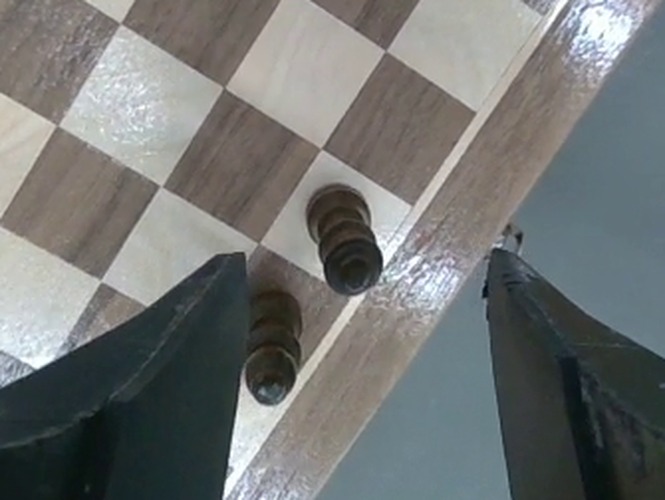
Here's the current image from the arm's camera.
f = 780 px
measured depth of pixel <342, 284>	167 millimeters
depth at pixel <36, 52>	190 millimeters
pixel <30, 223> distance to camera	203 millimeters
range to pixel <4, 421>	74 millimeters
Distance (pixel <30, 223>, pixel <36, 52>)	44 millimeters
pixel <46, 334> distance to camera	213 millimeters
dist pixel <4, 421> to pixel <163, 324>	35 millimeters
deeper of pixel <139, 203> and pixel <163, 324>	pixel <139, 203>
